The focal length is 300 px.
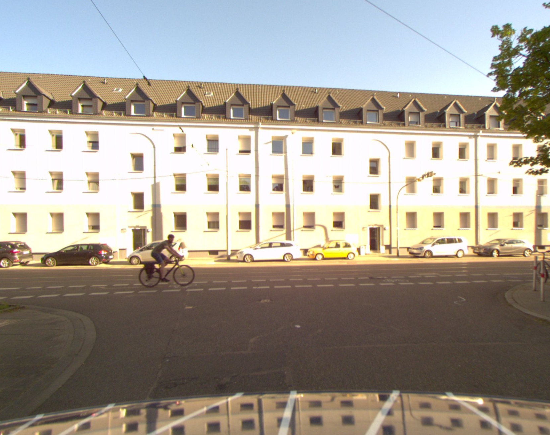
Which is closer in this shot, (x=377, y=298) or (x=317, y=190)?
(x=377, y=298)

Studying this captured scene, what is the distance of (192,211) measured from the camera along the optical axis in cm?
2444

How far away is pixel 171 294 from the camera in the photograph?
933 cm

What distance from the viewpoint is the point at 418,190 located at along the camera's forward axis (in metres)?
25.7

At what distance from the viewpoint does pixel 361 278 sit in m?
12.0

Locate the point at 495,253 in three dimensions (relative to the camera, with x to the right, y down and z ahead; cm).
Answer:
(1690, 271, 2191)

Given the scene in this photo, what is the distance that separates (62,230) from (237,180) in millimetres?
13760

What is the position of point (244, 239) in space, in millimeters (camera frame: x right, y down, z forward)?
(-2385, 1772, 24537)

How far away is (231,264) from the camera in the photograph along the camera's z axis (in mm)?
20812

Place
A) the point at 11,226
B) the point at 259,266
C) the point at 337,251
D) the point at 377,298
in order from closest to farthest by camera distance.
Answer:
the point at 377,298, the point at 259,266, the point at 337,251, the point at 11,226

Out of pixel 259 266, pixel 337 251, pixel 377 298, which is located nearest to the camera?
pixel 377 298

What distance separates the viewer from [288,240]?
2474cm

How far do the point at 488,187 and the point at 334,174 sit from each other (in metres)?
14.0

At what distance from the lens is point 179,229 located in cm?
2471

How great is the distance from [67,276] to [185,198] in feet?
35.9

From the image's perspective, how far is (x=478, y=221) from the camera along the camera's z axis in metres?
25.8

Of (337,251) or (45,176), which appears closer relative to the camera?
(337,251)

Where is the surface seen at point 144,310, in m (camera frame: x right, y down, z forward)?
(-3.12, 2.25, 7.38)

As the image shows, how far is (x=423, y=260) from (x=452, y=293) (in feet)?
46.0

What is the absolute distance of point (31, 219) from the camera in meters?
23.8

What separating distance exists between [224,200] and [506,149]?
25.3 meters

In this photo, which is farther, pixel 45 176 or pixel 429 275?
pixel 45 176

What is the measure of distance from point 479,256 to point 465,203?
514 cm
